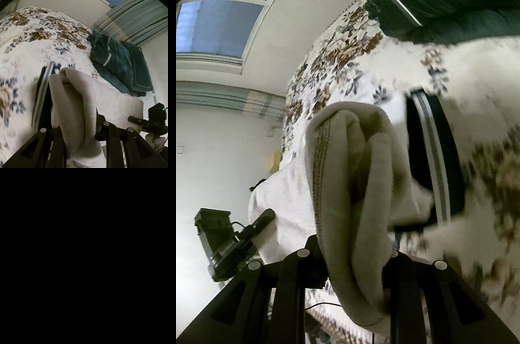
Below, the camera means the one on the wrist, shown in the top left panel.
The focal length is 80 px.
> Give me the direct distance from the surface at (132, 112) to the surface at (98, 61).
0.433m
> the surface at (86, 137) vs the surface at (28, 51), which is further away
The surface at (28, 51) is further away.
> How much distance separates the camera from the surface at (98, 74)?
Roughly 0.585m.
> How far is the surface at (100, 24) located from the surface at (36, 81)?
Straight line: 1.119m.
